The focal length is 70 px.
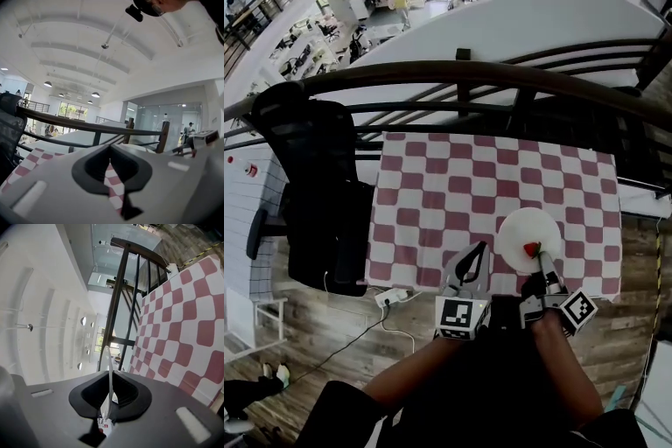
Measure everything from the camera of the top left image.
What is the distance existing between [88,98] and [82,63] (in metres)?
2.985

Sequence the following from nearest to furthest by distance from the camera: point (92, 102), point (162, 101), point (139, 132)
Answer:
point (139, 132) < point (162, 101) < point (92, 102)

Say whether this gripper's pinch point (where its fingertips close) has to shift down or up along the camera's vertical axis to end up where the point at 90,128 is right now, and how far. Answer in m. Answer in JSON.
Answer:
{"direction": "down", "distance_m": 0.094}

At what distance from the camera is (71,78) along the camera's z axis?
4.028 meters

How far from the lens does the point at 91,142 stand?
1886 mm

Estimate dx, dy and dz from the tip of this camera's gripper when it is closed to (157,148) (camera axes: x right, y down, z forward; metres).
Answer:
(1.027, 0.764, 1.120)

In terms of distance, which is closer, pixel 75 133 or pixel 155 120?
pixel 75 133

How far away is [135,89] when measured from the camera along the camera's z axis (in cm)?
259.3

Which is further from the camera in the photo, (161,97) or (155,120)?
(155,120)

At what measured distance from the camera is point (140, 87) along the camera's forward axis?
2.355 meters

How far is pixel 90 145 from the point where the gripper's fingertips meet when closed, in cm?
60.1

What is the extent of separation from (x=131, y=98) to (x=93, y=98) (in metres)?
3.768

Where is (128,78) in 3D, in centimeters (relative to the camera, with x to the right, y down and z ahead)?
(86.6, -171.6, 320.2)

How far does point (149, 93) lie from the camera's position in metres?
2.076

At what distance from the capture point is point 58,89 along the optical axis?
450.2 cm

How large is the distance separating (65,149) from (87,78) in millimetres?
4159

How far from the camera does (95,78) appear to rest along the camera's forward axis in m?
3.927

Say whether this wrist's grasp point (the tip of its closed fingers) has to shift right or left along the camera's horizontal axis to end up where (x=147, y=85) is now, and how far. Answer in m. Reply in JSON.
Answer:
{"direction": "right", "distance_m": 1.234}

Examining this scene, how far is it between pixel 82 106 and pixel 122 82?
3.739 metres

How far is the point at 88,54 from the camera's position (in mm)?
2239

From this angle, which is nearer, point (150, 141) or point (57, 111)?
point (150, 141)

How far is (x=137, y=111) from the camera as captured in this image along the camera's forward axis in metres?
4.382

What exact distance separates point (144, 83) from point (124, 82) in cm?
148.4

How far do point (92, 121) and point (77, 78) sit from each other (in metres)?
3.634

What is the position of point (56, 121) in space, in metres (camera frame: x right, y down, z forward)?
(-0.460, 0.083, 0.446)

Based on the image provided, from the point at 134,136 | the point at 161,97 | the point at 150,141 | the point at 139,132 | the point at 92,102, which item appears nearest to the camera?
the point at 139,132

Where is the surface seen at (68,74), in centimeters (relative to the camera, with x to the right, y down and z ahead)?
(-296.6, -254.6, 362.1)
